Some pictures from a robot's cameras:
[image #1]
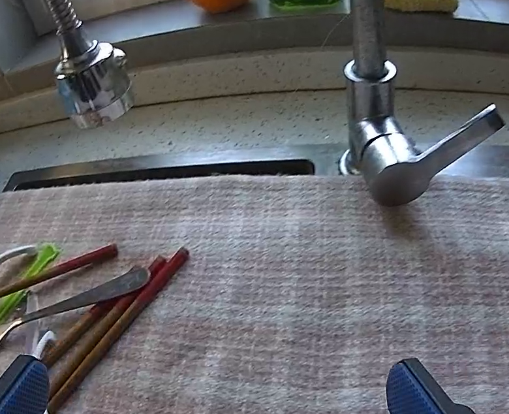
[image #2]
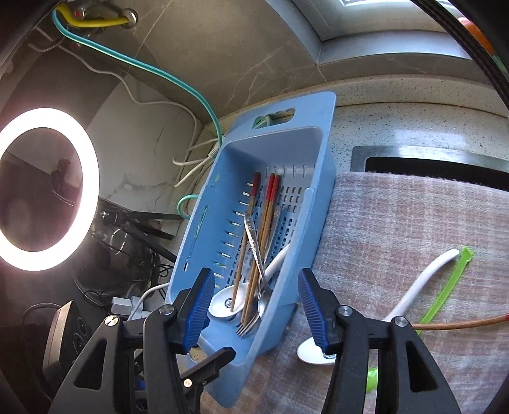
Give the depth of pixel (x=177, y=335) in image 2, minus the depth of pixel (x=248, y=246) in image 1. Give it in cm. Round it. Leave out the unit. -20
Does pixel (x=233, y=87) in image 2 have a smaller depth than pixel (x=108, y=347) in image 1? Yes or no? No.
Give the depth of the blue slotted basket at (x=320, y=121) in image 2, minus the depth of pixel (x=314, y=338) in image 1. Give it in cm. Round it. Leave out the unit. -3
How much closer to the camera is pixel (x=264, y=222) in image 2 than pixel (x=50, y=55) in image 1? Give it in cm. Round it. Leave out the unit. 17
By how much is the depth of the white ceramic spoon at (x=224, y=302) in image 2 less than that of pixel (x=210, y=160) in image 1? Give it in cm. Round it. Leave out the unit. 12
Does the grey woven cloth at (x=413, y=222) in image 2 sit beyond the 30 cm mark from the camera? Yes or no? No.
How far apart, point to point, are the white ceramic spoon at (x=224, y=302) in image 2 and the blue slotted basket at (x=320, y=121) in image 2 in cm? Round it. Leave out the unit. 25
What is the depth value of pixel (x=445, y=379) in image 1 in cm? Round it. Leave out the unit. 18
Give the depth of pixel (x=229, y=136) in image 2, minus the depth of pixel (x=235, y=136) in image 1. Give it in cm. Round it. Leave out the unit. -11
